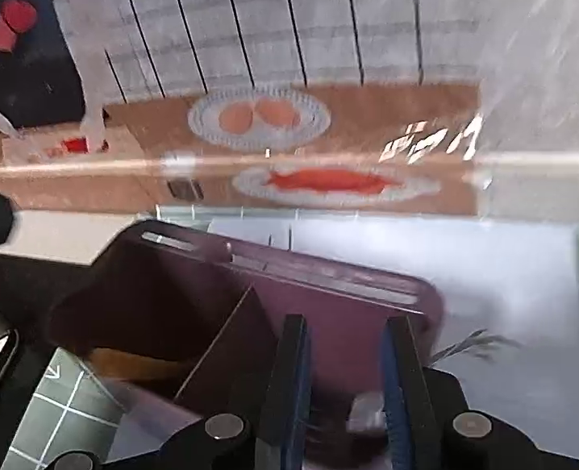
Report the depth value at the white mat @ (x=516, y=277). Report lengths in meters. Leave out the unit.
0.322

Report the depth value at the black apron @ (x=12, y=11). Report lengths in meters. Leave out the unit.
0.357

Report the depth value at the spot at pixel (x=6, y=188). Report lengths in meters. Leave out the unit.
0.522

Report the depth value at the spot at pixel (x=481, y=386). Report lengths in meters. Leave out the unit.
0.273

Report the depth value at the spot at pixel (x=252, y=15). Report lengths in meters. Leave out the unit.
0.313

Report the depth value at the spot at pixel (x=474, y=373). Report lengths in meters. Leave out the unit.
0.281

